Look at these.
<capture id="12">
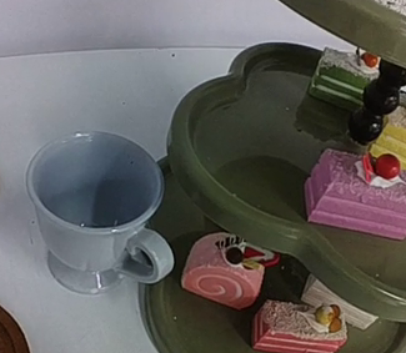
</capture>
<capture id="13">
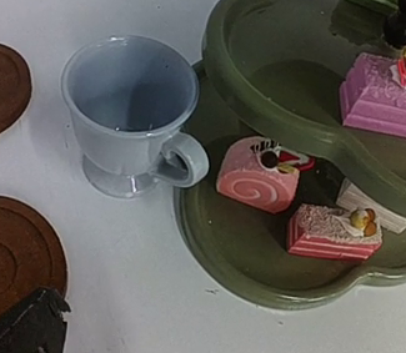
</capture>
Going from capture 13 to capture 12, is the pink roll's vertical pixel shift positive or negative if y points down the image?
Positive.
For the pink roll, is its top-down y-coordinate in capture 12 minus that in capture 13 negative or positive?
Positive.
